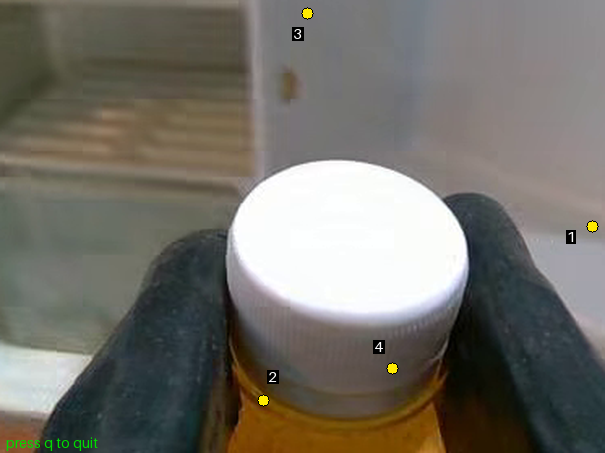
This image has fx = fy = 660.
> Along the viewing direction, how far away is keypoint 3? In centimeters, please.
about 26.6 cm
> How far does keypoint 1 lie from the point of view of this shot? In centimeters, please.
about 27.5 cm
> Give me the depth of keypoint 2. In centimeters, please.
about 7.8 cm
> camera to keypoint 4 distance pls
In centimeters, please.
about 7.2 cm
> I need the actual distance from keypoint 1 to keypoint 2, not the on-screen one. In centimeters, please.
about 23.4 cm
